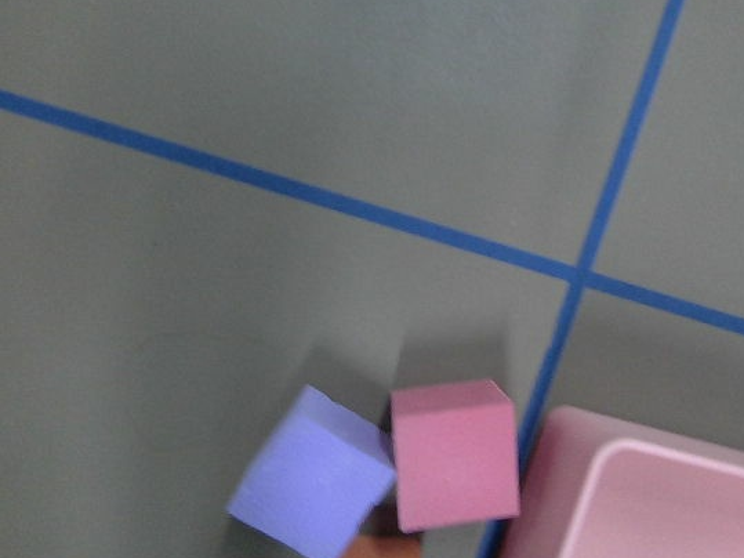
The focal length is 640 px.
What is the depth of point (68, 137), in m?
0.34
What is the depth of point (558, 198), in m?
0.38
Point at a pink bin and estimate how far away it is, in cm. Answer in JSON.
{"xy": [642, 520], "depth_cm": 39.0}
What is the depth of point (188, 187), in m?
0.35
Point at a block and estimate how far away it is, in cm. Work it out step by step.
Pixel: (320, 473)
Endpoints: (276, 538), (360, 418)
Apparent size = √((360 − 276)² + (538 − 418)²) = 146 px
Real size ≈ 7.4 cm
Distance = focal length × real size ÷ apparent size = 640 × 7.4 ÷ 146 = 32.4 cm
